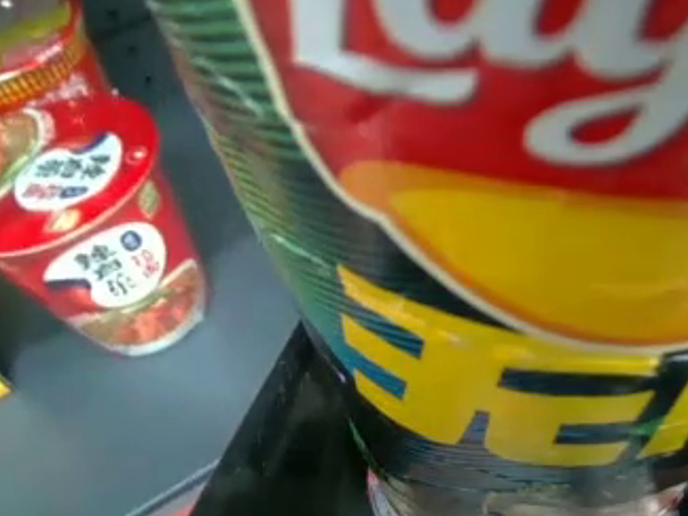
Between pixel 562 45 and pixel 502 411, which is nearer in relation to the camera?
pixel 562 45

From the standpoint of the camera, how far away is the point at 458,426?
2.60 inches

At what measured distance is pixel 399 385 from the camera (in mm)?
65

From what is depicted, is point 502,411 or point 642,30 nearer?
point 642,30

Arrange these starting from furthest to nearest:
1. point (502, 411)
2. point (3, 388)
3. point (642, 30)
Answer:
point (3, 388), point (502, 411), point (642, 30)

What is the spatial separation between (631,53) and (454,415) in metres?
0.039

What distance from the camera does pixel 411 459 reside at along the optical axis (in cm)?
7.7

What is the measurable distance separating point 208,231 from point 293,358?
12.32 inches

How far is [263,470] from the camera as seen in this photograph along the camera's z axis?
82mm

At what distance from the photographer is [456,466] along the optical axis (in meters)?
0.073

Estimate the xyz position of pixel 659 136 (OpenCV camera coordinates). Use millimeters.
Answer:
(19, -7, 39)

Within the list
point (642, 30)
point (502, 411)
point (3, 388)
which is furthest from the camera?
point (3, 388)

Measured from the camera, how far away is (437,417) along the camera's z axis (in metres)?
0.067

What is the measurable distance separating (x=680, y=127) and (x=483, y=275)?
0.017 m

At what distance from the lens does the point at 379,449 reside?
8.1 centimetres

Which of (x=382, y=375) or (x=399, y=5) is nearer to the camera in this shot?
(x=399, y=5)

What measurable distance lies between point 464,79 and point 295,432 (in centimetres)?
5.8

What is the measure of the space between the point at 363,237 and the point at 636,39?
0.078 feet

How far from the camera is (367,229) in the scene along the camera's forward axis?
0.168 feet

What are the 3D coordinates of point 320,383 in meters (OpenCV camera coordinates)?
(-0.003, 0.017, 0.094)

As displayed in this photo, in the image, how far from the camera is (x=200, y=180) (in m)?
0.430

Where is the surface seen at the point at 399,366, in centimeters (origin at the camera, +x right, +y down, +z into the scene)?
(0.5, 1.0, 6.3)
